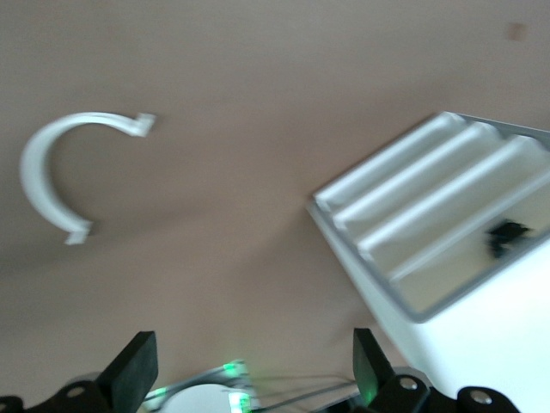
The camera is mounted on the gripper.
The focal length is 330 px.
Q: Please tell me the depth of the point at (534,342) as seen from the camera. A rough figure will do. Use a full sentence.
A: The camera is separated from the point at (534,342) by 0.34 meters.
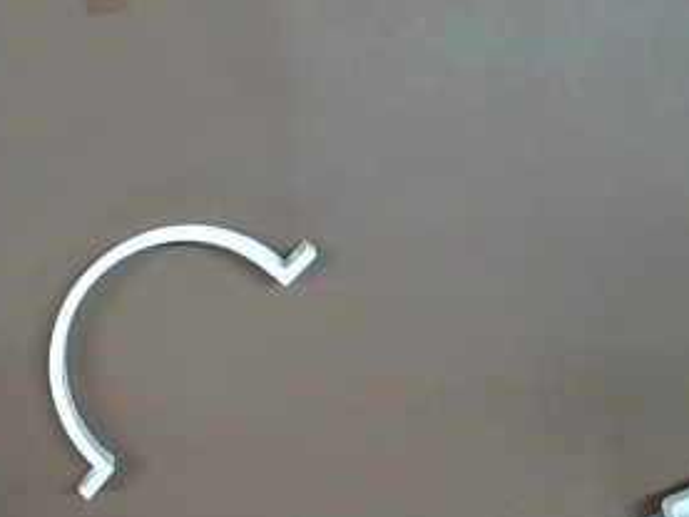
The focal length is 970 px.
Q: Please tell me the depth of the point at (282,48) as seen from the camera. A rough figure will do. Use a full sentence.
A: The camera is separated from the point at (282,48) by 0.56 meters.
